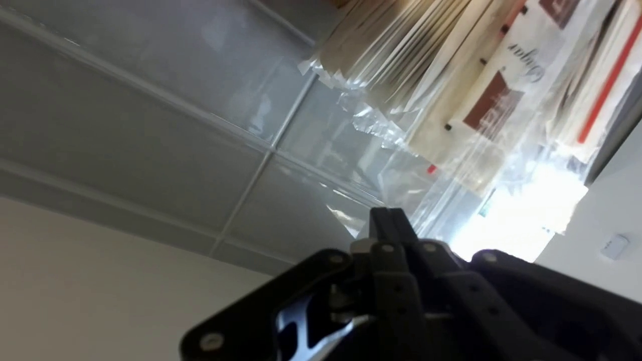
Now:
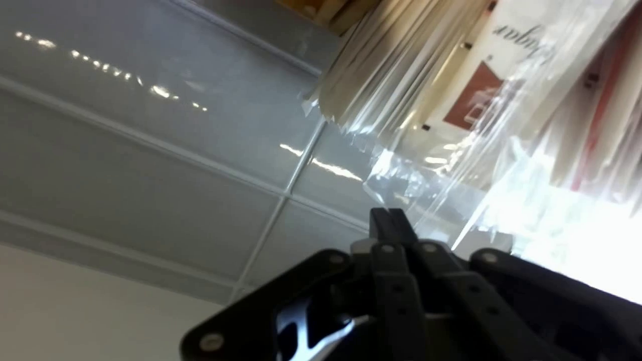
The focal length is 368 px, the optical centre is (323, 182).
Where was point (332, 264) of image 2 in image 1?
on the gripper
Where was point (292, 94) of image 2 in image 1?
[285, 56]
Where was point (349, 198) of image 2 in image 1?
[325, 155]
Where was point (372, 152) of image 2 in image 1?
[355, 110]
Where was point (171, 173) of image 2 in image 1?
[166, 123]
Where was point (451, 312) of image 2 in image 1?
on the gripper
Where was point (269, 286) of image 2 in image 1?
on the gripper
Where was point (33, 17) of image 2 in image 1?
out of view
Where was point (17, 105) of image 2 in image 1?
[11, 40]
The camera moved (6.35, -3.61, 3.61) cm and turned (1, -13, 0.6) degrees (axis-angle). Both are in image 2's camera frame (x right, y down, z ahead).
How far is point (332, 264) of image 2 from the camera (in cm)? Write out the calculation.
Same point in image 1: it moves with the camera, so can't triangulate
Depth by eye ≈ 11.5 cm
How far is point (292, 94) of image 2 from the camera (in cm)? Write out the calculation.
Same point in image 1: (285, 56)
Lens distortion: small
With the camera's turn undone = (285, 56) rotated by (-1, 13, -0.6) degrees = (368, 63)
Disparity in x = 368 - 292 = 76 px
Pixels from centre = 368 - 323 = 45 px
Depth = (focal length * move right - pixels from centre * move ahead) / disparity = (368 * 6.35 - 45 * 3.61) / 76 = (2336.8 - 162.45) / 76 = 2174.35 / 76 = 28.6 cm
